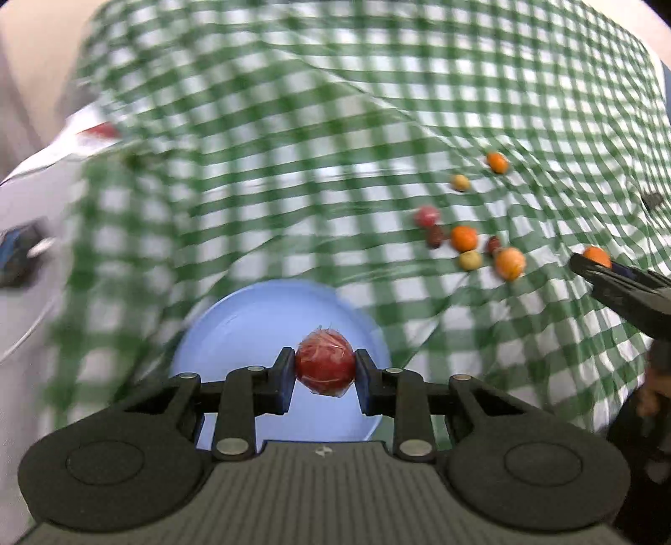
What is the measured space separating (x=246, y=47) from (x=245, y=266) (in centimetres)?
35.5

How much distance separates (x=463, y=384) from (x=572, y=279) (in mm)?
394

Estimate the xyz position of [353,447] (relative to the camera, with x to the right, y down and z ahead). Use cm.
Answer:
(0.6, 3.6, 6.0)

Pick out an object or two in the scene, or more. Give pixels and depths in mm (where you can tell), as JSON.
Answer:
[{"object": "blue plate", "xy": [235, 330], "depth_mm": 314}, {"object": "orange fruit", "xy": [596, 255]}, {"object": "red fruit", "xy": [326, 364], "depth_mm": 132}, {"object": "green-checked cloth", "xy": [293, 167], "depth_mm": 489}]

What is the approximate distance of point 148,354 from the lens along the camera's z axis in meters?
0.282

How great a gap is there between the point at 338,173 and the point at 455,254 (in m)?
0.225

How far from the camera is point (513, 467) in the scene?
46 millimetres

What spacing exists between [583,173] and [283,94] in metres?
0.642

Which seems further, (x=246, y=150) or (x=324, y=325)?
(x=246, y=150)

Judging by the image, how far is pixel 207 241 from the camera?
40.4 centimetres

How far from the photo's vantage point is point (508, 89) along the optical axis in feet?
1.641

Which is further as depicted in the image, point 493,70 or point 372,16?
point 493,70

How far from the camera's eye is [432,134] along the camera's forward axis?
17.57 inches

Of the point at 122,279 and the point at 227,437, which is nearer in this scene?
the point at 227,437

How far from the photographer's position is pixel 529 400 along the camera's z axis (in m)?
0.253

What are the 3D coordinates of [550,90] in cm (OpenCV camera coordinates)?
(52.7, -44.4, 48.5)

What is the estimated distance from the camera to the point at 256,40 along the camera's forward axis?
387mm

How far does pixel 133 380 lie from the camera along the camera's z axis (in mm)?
259
